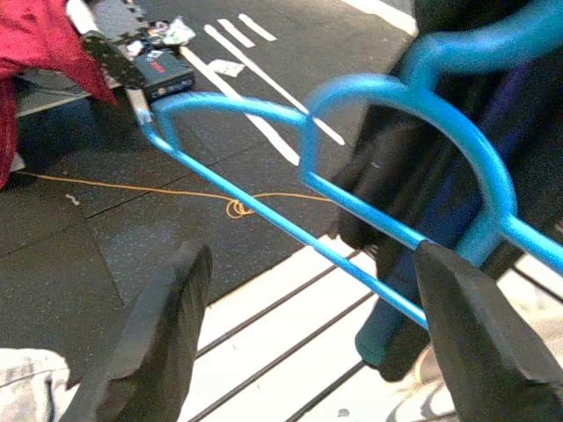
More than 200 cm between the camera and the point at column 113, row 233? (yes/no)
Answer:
No.
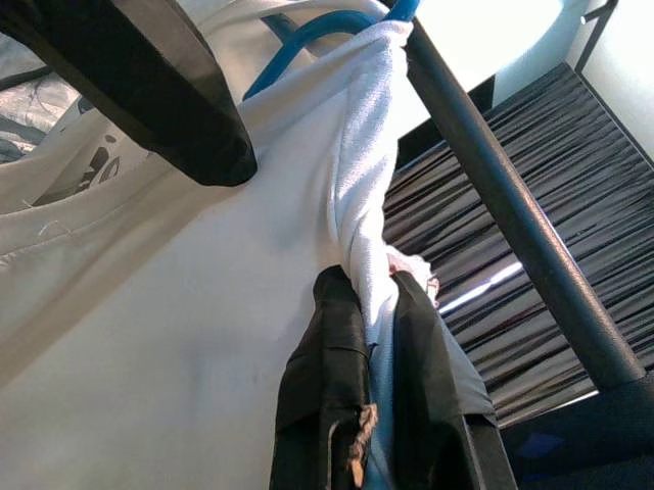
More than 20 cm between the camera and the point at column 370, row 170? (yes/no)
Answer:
No.
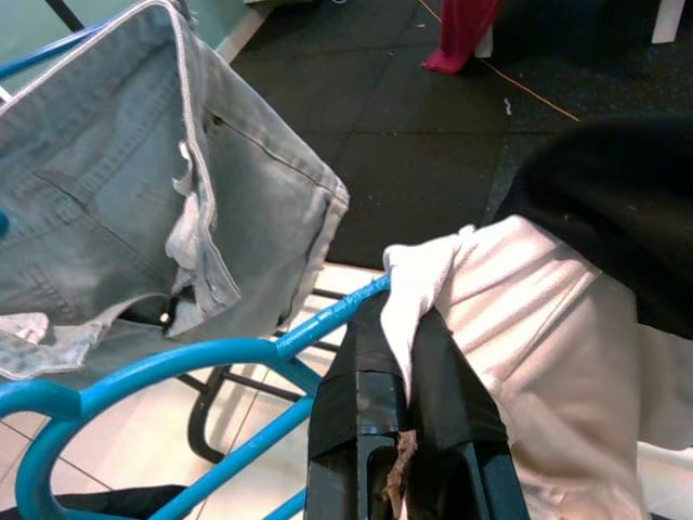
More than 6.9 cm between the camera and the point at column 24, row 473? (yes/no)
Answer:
Yes.
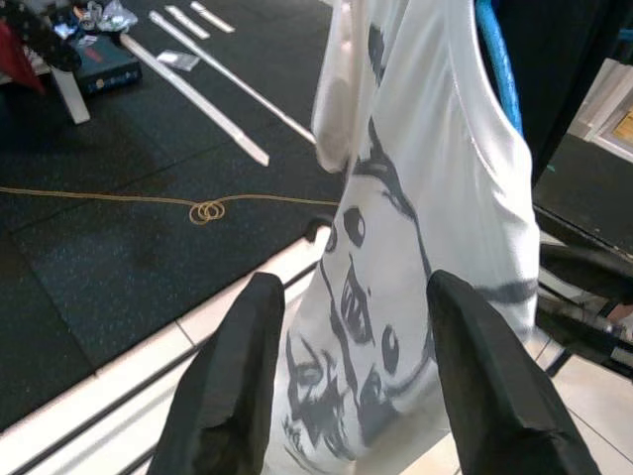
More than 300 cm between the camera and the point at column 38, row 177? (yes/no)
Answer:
No.
